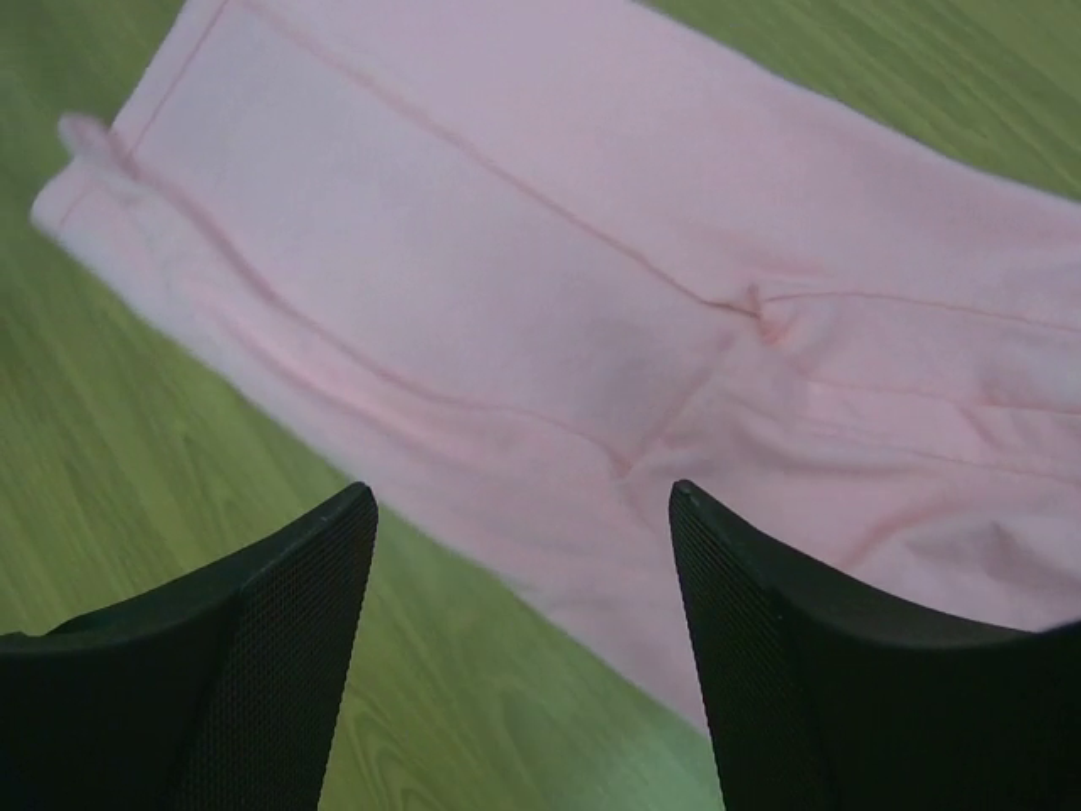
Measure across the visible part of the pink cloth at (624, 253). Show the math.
Physical size ≈ 25.7 cm
Opposite edges: (483, 564), (718, 47)
Apparent size = √((718 - 483)² + (564 - 47)²) = 568 px
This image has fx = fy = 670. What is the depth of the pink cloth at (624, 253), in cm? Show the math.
Distance = focal length × physical size / apparent size = 670 × 25.7 / 568 = 30.3 cm
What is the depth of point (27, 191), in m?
0.411
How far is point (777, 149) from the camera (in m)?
0.281
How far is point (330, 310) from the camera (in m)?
0.339
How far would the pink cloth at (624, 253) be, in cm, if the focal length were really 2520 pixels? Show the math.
Distance = focal length × physical size / apparent size = 2520 × 25.7 / 568 = 114.0 cm
